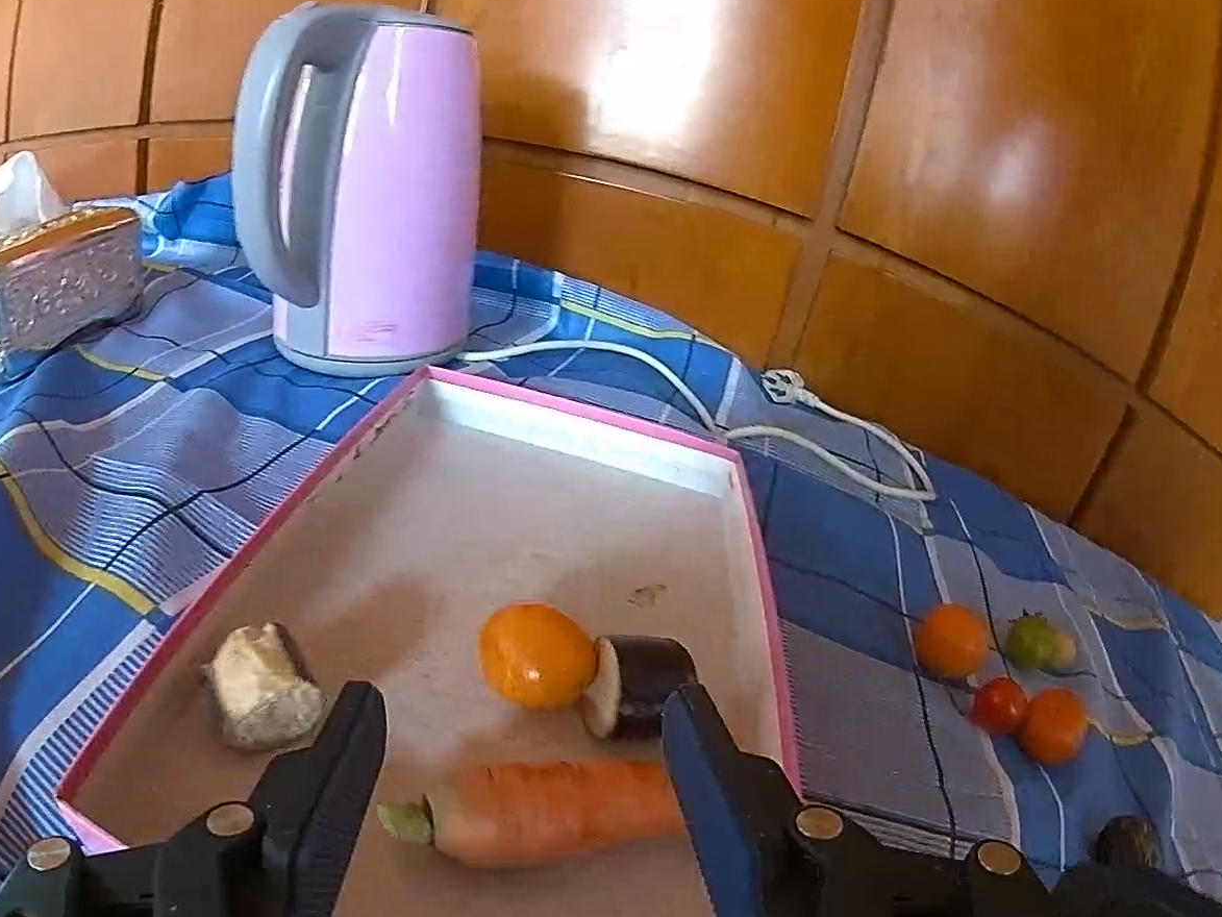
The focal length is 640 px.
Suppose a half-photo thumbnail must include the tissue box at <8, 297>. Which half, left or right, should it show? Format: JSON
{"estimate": "left"}
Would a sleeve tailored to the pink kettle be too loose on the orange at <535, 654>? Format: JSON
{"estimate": "yes"}
